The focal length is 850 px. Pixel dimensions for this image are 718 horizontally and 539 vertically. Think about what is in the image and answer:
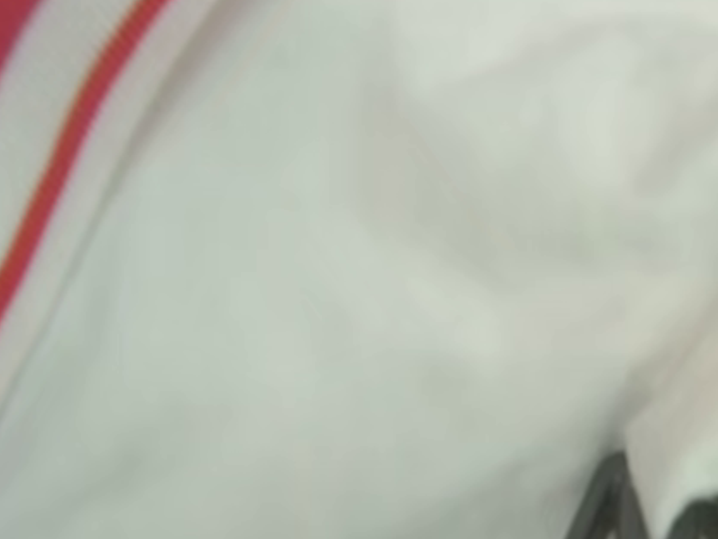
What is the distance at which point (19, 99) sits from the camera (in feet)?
0.390

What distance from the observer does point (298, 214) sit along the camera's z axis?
11.1cm

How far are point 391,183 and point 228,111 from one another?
0.022m

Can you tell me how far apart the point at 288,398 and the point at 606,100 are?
52 millimetres

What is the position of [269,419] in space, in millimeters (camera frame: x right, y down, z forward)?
(-10, 18, 109)

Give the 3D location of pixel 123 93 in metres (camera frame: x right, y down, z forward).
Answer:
(-0.026, -0.020, 0.116)

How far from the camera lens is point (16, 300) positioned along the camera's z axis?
0.392 feet

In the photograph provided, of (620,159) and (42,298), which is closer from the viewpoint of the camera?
(620,159)

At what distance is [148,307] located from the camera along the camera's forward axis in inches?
4.56

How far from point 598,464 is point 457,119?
0.043 meters

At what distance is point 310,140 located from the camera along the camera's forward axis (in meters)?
0.111

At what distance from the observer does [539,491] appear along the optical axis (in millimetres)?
97

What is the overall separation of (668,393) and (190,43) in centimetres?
7.0

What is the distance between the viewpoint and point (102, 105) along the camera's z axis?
0.382ft

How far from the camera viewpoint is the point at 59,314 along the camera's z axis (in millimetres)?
119

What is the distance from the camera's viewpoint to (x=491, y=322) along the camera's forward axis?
0.101 metres

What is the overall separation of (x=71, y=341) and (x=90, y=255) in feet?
0.036

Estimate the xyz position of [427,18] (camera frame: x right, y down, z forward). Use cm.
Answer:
(0.8, -2.9, 10.6)
